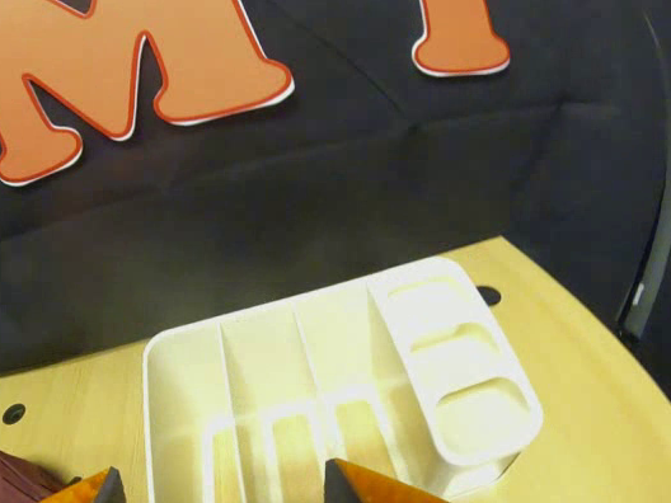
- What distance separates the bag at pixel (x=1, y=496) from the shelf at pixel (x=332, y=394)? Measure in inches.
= 16.9
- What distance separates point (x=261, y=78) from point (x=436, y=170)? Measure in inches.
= 10.5
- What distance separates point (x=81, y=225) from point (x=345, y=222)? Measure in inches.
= 13.4
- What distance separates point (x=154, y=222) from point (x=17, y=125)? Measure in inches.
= 8.5
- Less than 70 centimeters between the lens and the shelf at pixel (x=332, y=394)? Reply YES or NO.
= YES
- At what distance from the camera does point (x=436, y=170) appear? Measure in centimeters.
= 54.4
